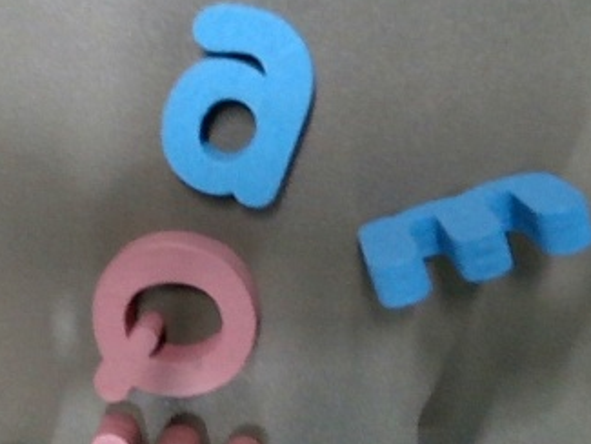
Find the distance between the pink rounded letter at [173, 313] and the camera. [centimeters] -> Somewhere near 14.0 cm.
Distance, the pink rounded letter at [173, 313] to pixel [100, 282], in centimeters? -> Roughly 1.7 cm in a straight line.
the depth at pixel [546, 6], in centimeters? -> Approximately 12.3 cm.
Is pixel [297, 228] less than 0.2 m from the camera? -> Yes.
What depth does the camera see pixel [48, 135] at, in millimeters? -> Looks like 129 mm.
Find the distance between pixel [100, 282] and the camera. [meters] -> It's roughly 0.131 m from the lens.
